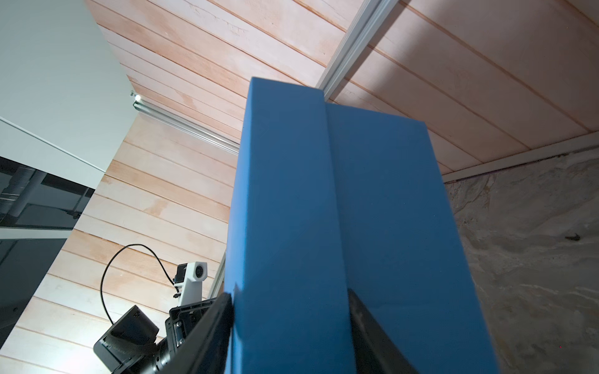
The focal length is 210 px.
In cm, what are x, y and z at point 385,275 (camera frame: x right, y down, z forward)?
(4.4, 3.8, 9.4)

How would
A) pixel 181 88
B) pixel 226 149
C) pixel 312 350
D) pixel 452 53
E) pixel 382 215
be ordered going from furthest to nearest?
pixel 226 149 → pixel 181 88 → pixel 452 53 → pixel 382 215 → pixel 312 350

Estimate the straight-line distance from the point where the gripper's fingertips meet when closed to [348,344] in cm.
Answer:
2.8

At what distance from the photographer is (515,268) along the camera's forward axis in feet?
1.102

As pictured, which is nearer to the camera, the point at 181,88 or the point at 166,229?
the point at 181,88

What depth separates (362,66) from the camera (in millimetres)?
367

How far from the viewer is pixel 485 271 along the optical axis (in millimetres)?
373

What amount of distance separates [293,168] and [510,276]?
45.6 cm

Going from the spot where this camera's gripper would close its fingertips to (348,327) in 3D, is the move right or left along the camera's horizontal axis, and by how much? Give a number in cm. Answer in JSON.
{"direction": "right", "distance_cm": 2.2}

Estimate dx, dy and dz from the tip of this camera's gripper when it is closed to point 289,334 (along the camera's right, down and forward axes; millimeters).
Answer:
(0, -1, -21)

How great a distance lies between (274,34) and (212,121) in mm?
398

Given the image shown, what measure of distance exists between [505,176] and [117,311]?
1.009 metres

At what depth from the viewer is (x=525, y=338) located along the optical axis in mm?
301

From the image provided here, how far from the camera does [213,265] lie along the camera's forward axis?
2.302 ft

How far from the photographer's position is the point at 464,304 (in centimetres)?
9.7

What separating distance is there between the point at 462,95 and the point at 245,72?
0.418m

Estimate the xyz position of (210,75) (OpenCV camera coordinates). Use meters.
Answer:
(-0.191, -0.249, 0.516)

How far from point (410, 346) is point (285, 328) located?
0.180ft

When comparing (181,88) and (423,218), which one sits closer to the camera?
(423,218)

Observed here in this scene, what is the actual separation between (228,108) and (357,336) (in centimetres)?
62.4

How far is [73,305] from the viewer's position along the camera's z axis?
0.599 meters

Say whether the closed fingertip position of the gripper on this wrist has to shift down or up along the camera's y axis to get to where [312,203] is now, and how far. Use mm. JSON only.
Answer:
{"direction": "up", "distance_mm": 43}

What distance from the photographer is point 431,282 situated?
97mm

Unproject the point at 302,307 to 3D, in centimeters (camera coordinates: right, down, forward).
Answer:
(0.6, 4.3, 7.8)

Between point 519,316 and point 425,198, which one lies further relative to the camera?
point 519,316

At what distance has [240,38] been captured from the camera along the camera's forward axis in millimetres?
404

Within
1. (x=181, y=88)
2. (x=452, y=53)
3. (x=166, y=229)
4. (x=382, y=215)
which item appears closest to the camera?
(x=382, y=215)
